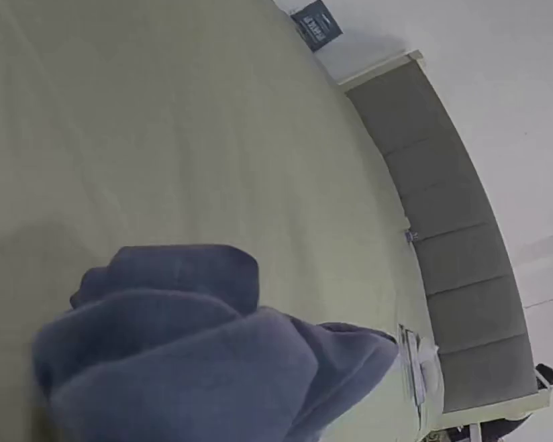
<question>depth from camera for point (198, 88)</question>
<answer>Point (198, 88) sits 0.277 m from the camera.</answer>
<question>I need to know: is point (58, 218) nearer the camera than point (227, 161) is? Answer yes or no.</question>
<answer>Yes</answer>
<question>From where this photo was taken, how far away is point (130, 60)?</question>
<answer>The camera's distance to point (130, 60) comes out to 0.209 m.</answer>
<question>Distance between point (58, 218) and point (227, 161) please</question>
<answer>The Euclidean distance from point (58, 218) to point (227, 161) measures 0.159 m.</answer>
